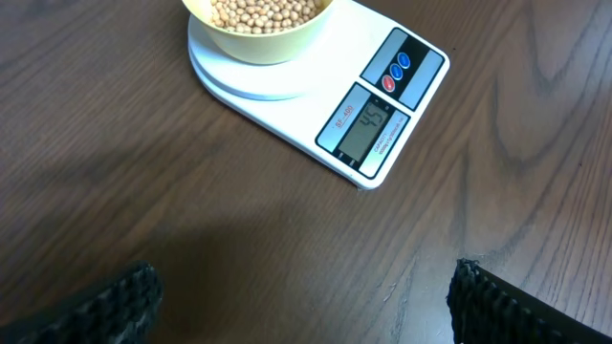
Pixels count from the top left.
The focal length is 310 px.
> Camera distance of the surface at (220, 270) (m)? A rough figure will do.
0.23 m.
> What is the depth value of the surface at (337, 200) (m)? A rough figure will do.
0.25 m.
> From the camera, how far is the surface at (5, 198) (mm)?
243 mm.
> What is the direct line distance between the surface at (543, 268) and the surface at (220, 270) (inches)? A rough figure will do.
10 in.
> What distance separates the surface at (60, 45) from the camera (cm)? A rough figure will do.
30 cm.
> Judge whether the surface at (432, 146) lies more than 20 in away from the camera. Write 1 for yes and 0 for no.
0
